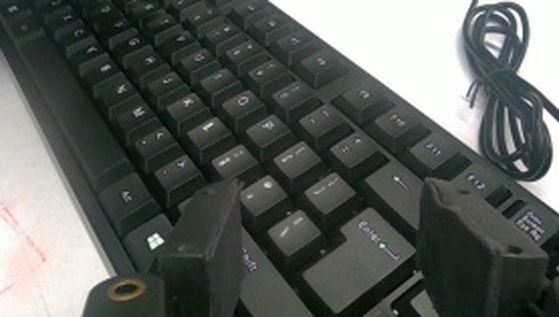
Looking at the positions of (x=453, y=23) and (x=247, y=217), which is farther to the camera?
(x=453, y=23)

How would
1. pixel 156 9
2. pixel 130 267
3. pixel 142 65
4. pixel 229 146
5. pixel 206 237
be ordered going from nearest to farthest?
pixel 206 237 → pixel 130 267 → pixel 229 146 → pixel 142 65 → pixel 156 9

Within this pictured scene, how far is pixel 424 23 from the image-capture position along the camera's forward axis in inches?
9.75

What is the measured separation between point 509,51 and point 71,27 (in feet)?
0.734

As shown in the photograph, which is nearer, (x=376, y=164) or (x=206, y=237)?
(x=206, y=237)

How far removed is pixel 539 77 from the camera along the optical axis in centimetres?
21.3

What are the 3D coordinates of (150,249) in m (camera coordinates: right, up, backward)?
(-0.043, -0.030, -0.145)

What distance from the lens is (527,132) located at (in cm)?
16.3

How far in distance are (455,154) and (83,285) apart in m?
0.142

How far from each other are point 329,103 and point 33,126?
145 millimetres

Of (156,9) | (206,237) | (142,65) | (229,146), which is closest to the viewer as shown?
(206,237)

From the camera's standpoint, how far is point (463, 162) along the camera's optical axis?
6.11 inches

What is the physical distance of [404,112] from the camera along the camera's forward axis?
17.1 centimetres

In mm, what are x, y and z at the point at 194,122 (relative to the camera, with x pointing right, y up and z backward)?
(-34, 15, -182)

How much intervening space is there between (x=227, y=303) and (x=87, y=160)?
0.116 m

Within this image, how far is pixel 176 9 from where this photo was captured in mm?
235

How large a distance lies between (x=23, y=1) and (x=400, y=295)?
259 mm

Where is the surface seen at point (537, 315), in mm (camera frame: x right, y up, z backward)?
(41, -25, -66)

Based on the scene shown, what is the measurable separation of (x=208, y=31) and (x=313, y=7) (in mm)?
73

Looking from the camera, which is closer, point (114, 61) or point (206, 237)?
point (206, 237)

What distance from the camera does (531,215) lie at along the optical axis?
0.448 feet

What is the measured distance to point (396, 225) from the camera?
0.470ft

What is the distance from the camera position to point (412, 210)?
0.468ft
